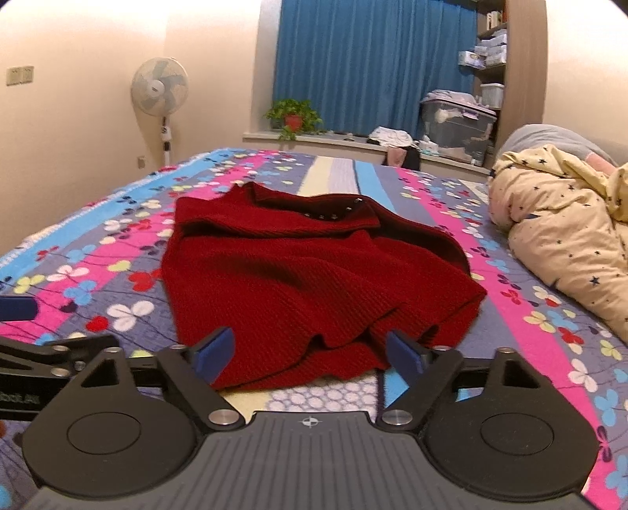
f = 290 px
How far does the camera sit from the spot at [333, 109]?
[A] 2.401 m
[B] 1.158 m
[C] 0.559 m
[A] 2.401 m

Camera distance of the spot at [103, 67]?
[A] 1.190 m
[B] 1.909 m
[A] 1.190 m

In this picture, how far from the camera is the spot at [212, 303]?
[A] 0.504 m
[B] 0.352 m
[B] 0.352 m

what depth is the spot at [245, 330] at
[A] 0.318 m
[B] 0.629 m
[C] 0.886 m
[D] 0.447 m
[A] 0.318 m

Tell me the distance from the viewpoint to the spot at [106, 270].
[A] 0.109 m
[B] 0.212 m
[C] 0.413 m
[C] 0.413 m

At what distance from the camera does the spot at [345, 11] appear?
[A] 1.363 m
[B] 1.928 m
[B] 1.928 m

